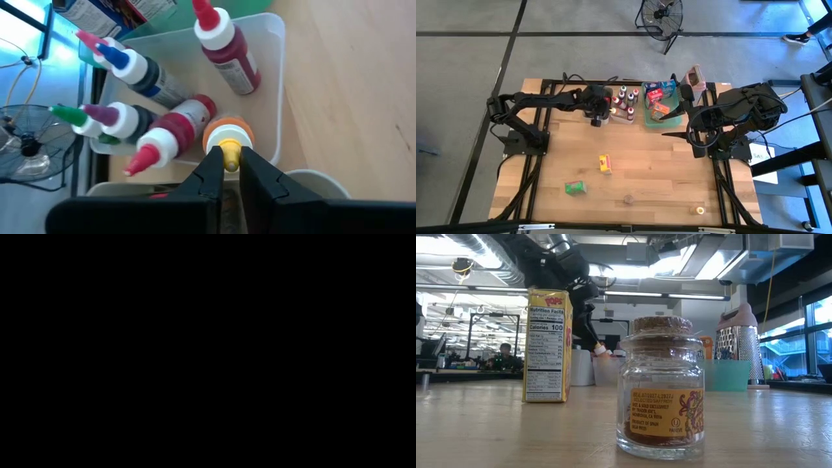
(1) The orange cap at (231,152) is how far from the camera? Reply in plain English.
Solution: Approximately 10.4 centimetres.
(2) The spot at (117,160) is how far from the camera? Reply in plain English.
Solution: Approximately 27.6 centimetres.
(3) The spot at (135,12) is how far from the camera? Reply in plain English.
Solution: Approximately 22.8 centimetres.
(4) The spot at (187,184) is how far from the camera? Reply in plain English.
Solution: Approximately 6.6 centimetres.
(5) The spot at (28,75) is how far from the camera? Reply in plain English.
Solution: Approximately 231.1 centimetres.
